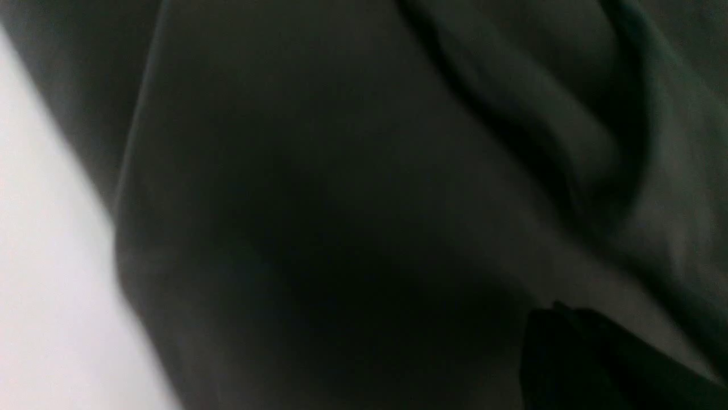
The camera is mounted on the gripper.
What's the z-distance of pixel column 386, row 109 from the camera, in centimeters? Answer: 16.3 centimeters
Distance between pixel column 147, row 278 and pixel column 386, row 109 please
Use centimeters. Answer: 9.1 centimeters
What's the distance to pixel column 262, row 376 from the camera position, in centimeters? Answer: 15.6 centimeters
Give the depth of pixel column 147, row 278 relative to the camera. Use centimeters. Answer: 15.9 centimeters
